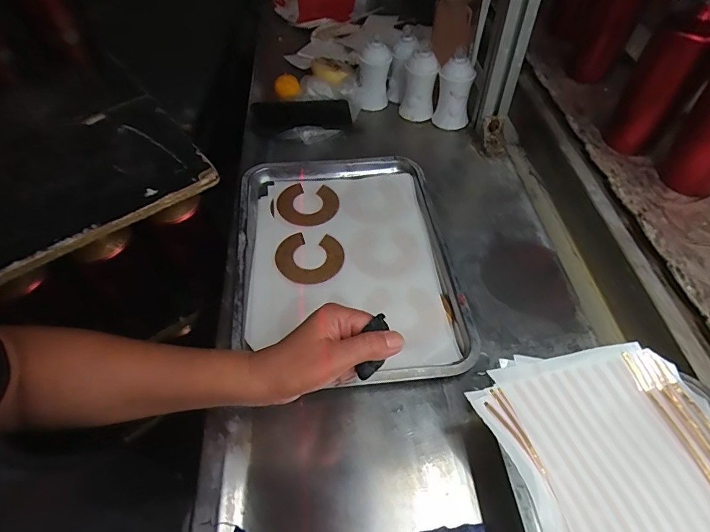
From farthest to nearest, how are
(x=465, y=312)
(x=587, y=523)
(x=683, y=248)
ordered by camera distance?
(x=683, y=248) > (x=465, y=312) > (x=587, y=523)

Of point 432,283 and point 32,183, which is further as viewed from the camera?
point 32,183

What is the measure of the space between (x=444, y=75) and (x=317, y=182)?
27.2 centimetres

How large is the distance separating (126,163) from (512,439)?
0.547 metres

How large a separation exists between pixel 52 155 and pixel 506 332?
62.1cm

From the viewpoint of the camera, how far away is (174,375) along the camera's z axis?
34.0cm

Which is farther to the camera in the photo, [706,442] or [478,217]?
[478,217]

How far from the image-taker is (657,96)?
1.969ft

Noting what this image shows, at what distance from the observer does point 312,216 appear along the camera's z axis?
0.583 meters

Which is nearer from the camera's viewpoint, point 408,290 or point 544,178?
point 408,290

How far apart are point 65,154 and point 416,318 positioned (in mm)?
513

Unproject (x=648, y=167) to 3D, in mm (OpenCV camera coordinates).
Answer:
(432, -145, 640)

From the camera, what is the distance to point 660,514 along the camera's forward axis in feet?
1.096

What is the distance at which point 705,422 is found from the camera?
370 millimetres

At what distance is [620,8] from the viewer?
28.79 inches

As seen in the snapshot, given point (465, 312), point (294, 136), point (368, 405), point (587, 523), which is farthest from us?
point (294, 136)

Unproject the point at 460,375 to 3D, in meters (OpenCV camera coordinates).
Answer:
(0.106, 0.111, 0.436)

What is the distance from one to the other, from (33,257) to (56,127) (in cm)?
27.7

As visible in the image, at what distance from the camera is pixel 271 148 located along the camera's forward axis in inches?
27.39

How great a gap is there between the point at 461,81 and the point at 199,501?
64.6cm

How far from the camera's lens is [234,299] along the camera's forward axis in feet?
1.571

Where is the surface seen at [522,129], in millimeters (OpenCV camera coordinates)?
(287, -234, 741)

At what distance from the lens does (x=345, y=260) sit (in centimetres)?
53.3
